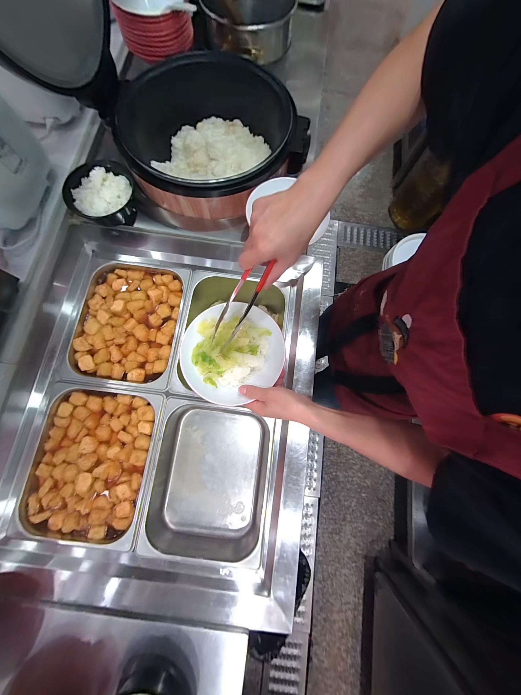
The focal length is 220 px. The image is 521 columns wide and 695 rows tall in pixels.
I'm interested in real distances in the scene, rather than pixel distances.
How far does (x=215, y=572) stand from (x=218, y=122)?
122.5cm

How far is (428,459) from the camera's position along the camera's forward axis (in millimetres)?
292

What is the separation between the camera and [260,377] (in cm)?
43.4

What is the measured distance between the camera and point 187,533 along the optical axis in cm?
50.2

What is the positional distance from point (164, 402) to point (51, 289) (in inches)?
16.05

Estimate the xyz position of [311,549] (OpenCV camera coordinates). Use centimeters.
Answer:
(25.5, 101.2, 111.7)

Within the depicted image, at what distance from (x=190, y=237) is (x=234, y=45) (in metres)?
0.706

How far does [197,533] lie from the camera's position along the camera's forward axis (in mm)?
506

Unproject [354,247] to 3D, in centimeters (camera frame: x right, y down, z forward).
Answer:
(64.4, -68.7, 152.6)

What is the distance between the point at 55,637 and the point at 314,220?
0.826 metres

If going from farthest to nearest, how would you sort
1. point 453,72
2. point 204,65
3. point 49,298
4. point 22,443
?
1. point 204,65
2. point 49,298
3. point 22,443
4. point 453,72

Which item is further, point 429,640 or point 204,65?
point 429,640

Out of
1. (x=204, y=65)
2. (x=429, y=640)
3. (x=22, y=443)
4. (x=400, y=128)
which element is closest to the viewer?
(x=400, y=128)

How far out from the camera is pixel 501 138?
0.159 metres

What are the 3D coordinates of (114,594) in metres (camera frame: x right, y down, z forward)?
(-0.278, 0.469, 0.423)

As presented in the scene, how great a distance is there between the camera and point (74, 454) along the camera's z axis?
500 millimetres

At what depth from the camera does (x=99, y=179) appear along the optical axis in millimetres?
562

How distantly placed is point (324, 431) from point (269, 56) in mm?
1172

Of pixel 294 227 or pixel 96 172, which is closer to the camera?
pixel 294 227

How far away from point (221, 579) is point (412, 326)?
1.914ft

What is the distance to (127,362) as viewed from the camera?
0.546m

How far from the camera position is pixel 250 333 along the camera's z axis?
434 mm

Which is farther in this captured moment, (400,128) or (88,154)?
(88,154)
